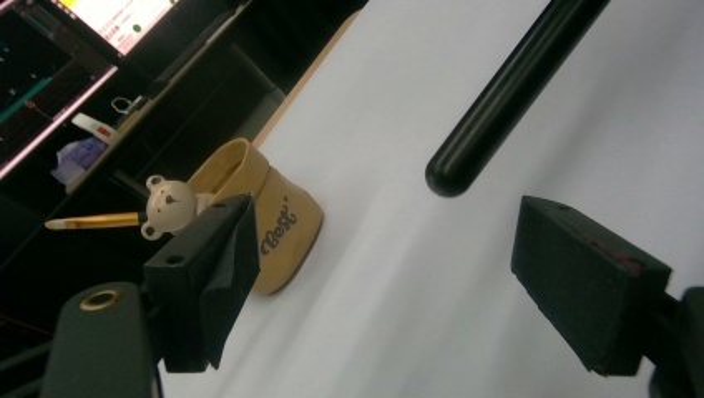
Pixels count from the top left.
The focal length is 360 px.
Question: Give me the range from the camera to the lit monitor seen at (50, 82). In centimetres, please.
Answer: 129.3 centimetres

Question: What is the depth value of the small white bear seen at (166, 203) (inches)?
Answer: 7.4 inches

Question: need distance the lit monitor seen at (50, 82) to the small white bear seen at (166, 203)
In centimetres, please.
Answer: 154.7 centimetres

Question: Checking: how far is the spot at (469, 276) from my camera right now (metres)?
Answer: 0.168 metres

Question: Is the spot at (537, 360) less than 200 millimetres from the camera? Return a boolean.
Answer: true

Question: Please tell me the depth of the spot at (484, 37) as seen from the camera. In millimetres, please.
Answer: 284 millimetres

